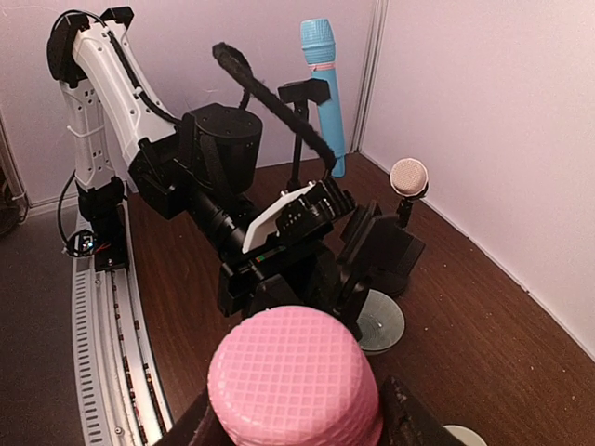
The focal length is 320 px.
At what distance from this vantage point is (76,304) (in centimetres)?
43.0

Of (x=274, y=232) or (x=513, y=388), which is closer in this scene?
(x=274, y=232)

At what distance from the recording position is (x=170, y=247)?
1.881 feet

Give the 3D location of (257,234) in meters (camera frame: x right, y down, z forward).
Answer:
(-0.032, 0.010, 0.228)

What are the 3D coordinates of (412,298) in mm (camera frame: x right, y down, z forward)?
(199, 141, 535)

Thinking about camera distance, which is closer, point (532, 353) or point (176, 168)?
point (176, 168)

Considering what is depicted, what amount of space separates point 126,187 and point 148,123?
513mm

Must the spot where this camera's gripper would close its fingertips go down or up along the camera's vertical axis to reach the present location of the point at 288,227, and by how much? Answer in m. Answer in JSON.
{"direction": "up", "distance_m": 0.051}

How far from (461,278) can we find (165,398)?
575 millimetres

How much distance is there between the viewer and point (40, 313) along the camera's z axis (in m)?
0.396

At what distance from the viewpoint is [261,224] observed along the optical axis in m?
0.220

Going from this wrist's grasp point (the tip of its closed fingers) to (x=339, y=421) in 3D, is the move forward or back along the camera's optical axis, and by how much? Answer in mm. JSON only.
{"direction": "back", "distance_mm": 34}

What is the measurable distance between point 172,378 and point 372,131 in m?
0.876

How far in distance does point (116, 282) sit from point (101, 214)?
12.6 centimetres

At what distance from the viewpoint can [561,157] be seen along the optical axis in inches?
18.65

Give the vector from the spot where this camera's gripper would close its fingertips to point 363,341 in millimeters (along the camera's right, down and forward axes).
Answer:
(86, 119, 335)

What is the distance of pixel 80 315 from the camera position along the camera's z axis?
41.5cm

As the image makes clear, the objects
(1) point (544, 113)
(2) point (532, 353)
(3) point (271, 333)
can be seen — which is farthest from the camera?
(1) point (544, 113)

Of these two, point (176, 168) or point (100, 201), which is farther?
point (100, 201)

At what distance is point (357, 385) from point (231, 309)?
0.194m

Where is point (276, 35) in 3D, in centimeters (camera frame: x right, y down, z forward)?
(-6.5, -47.1, 70.7)

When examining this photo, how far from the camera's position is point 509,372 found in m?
0.412

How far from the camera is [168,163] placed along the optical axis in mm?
293

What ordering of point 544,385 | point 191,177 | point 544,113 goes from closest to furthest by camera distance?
1. point 191,177
2. point 544,385
3. point 544,113

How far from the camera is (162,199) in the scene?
0.937 ft

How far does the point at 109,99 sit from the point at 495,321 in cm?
69.4

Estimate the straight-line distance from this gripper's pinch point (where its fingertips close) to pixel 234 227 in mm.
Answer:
187
